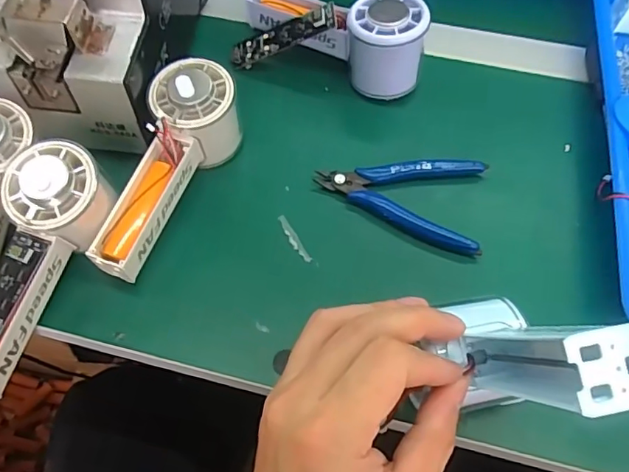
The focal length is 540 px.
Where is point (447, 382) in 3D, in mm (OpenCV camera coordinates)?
(61, 67, 250)

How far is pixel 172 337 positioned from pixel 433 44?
0.32m

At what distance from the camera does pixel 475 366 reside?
0.27 meters

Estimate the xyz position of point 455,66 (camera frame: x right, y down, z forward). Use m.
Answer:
(0.118, -0.142, 0.455)

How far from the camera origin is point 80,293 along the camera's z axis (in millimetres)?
335

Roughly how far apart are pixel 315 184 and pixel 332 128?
0.06 meters

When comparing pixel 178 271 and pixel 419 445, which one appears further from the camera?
pixel 178 271

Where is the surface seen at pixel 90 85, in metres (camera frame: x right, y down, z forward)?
(-0.140, -0.094, 0.327)

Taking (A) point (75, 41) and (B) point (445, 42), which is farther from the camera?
(B) point (445, 42)

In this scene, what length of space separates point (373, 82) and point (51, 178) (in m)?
0.25

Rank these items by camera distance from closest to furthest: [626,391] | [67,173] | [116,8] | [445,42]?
1. [626,391]
2. [67,173]
3. [116,8]
4. [445,42]

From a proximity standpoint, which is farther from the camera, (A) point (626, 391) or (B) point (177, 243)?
(B) point (177, 243)

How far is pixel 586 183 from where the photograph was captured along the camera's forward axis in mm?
401

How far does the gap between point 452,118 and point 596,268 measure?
15.4cm

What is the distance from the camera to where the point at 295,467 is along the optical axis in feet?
0.72

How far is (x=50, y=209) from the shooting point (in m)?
0.30

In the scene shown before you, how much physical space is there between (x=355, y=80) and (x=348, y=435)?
11.53 inches

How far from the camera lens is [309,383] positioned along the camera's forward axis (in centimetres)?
23.6

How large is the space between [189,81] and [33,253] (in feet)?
0.47

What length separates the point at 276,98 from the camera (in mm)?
421

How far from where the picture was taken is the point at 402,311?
0.26 m

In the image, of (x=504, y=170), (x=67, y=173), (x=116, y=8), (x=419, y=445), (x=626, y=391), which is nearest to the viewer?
(x=626, y=391)

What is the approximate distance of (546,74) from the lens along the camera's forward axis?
1.495 ft
